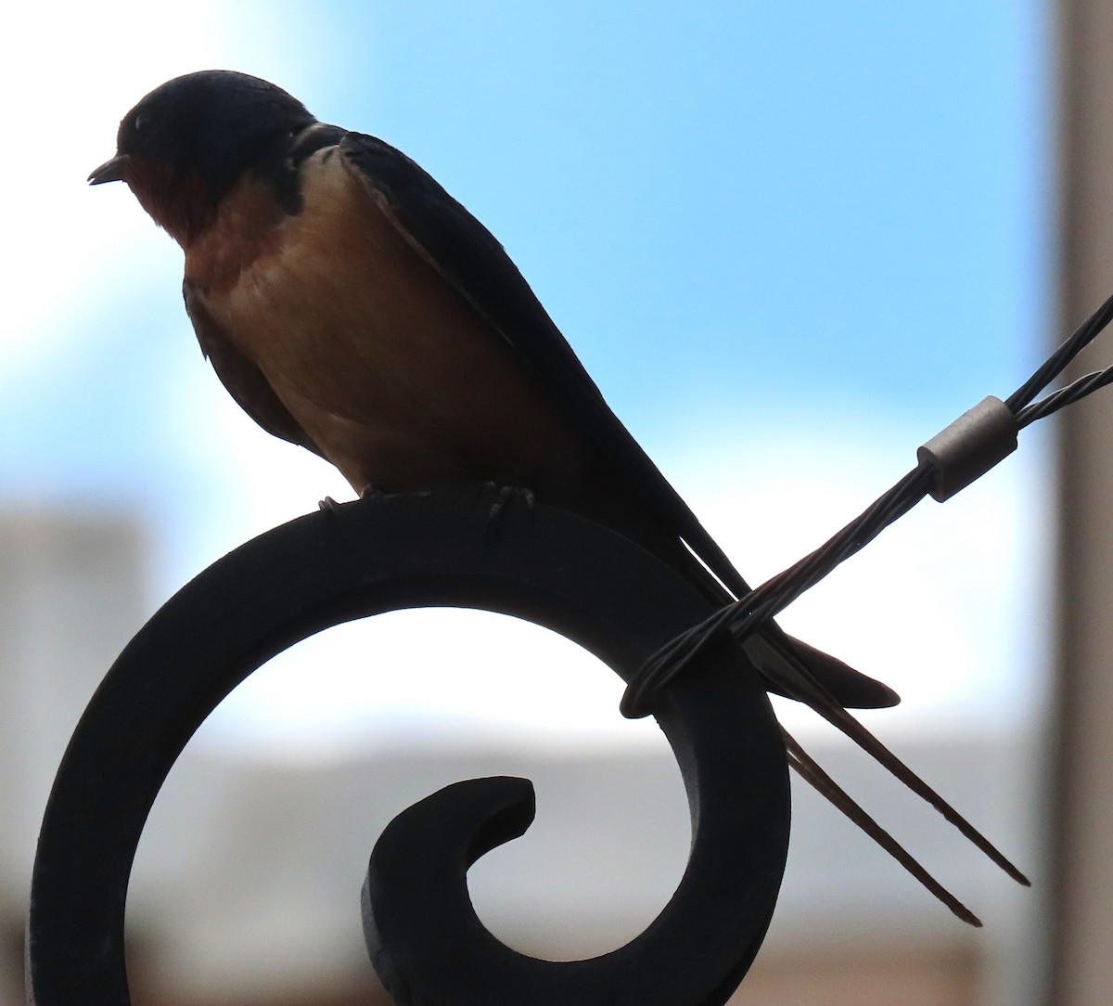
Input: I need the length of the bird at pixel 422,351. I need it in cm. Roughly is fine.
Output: 16
